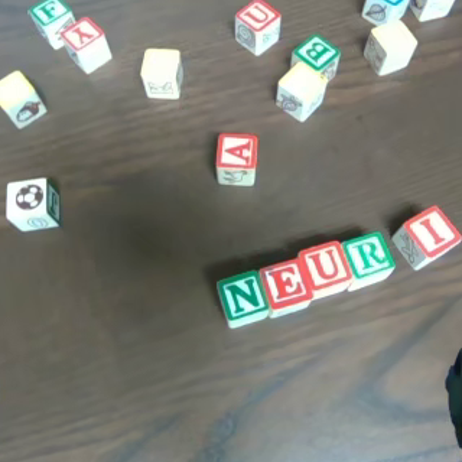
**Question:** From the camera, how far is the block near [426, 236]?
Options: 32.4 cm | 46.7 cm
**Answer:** 32.4 cm

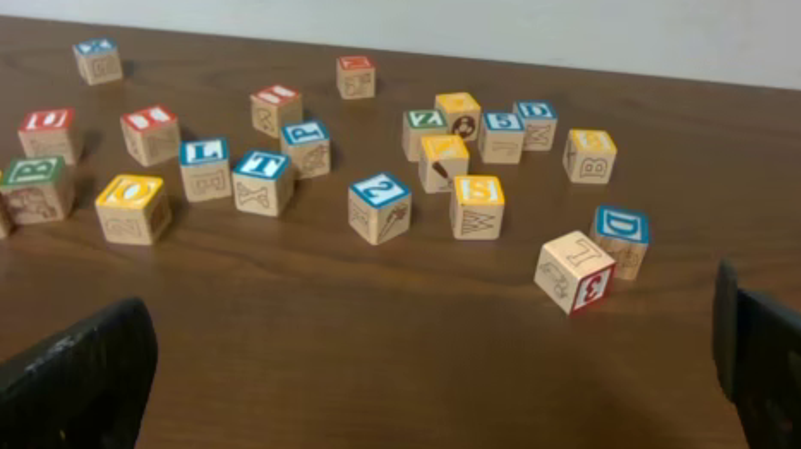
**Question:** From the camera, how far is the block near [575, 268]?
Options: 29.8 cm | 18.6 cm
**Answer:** 29.8 cm

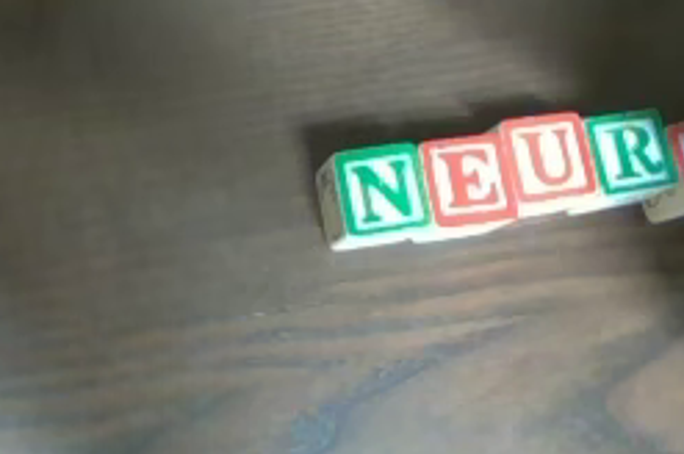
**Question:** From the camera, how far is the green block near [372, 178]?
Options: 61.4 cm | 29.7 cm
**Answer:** 29.7 cm

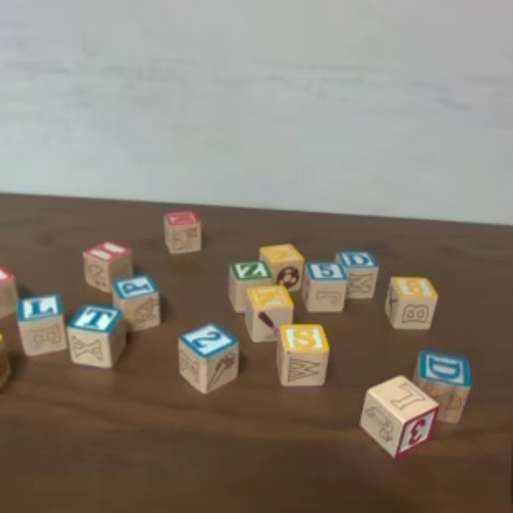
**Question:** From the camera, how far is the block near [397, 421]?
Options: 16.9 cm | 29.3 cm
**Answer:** 29.3 cm

